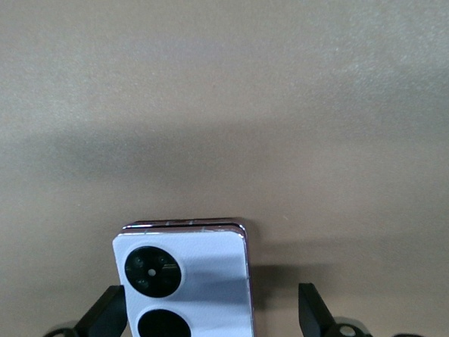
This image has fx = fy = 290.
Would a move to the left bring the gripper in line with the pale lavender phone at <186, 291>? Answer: yes
